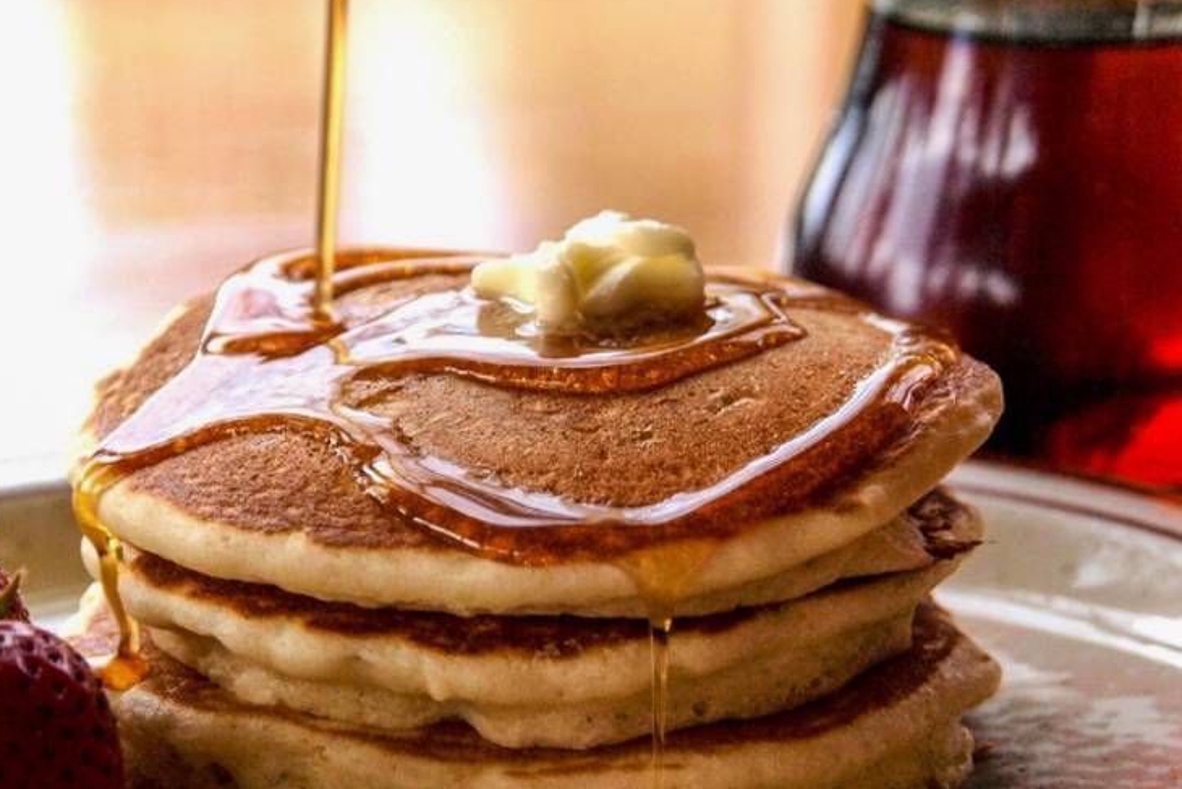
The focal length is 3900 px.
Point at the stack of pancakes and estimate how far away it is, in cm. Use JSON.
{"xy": [561, 639], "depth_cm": 46.3}
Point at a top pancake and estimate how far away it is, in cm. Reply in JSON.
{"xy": [554, 452], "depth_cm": 46.8}
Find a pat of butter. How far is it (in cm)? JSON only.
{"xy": [603, 276], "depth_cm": 50.0}
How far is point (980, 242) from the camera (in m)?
0.602
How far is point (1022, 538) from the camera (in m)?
0.573
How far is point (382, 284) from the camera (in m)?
0.534
